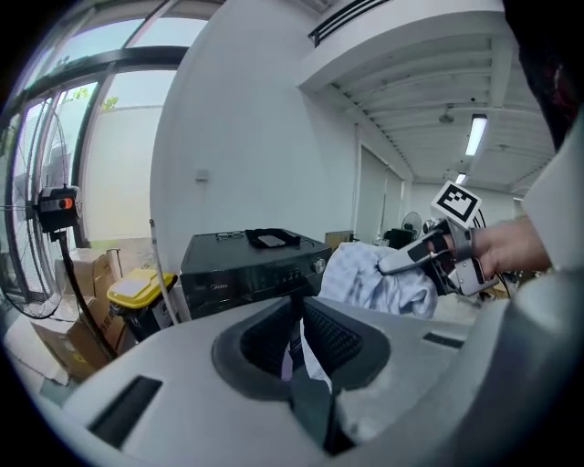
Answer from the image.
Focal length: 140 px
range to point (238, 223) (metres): 1.07
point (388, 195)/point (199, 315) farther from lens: point (388, 195)
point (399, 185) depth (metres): 3.57
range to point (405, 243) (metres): 2.05
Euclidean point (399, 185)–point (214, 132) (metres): 4.79
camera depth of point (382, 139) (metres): 2.14
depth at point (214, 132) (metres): 0.81
